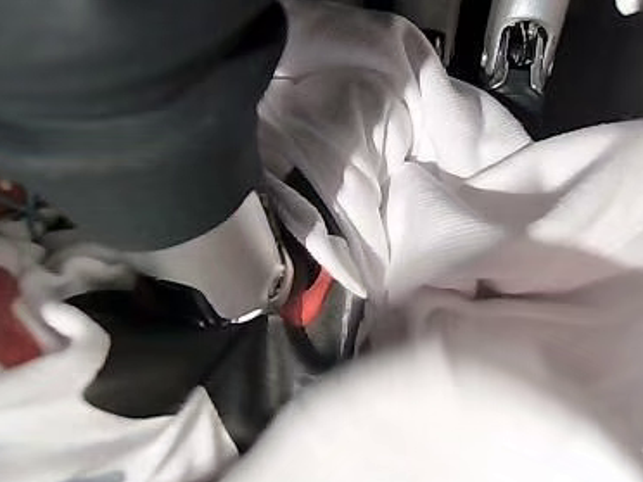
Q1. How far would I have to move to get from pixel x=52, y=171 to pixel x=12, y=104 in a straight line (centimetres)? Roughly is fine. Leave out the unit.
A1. 1

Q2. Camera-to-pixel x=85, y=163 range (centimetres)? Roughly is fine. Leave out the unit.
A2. 7

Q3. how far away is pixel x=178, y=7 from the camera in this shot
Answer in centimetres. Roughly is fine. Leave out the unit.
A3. 6

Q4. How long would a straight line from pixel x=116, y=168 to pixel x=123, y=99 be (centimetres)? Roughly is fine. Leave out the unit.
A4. 1

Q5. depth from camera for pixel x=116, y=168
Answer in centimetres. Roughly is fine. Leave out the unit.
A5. 7

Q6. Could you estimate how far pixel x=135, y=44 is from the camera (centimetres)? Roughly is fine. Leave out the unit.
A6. 6

